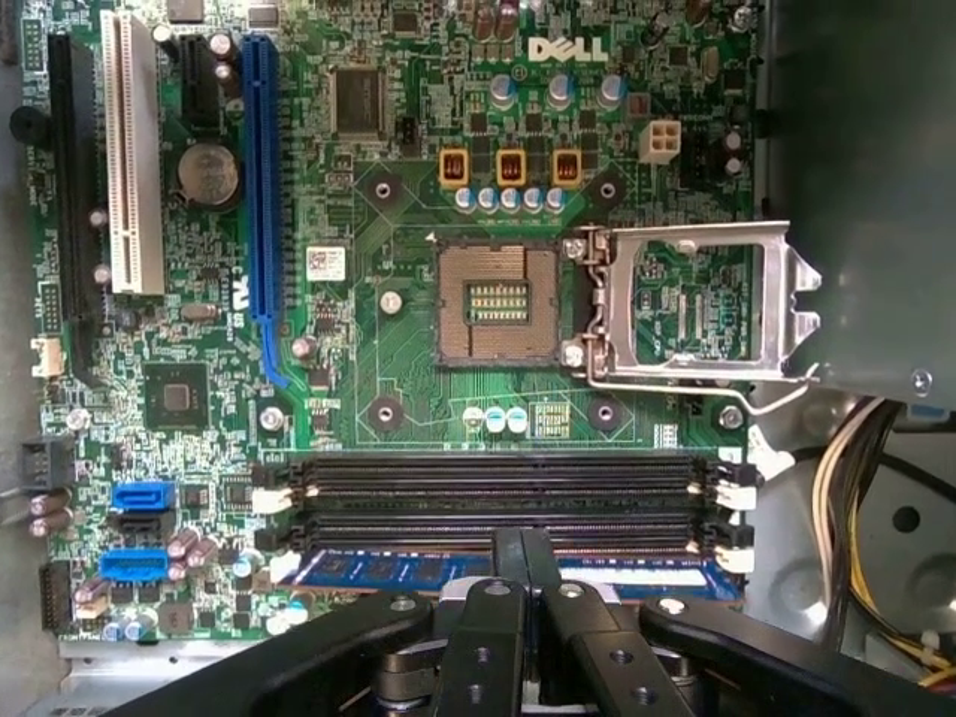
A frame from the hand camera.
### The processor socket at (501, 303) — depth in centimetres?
20.0

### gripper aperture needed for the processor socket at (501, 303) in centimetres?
4.0

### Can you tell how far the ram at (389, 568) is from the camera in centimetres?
18.5

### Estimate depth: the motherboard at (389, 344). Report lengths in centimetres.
20.2

